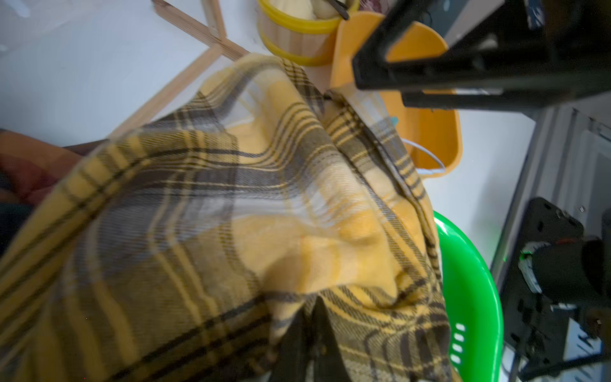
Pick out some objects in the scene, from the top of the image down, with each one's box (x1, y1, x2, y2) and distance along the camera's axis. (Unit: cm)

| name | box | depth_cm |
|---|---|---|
| yellow round basket | [257, 0, 359, 66] | 31.5 |
| wooden frame | [152, 0, 249, 61] | 31.8 |
| green plastic basket | [434, 212, 503, 382] | 16.6 |

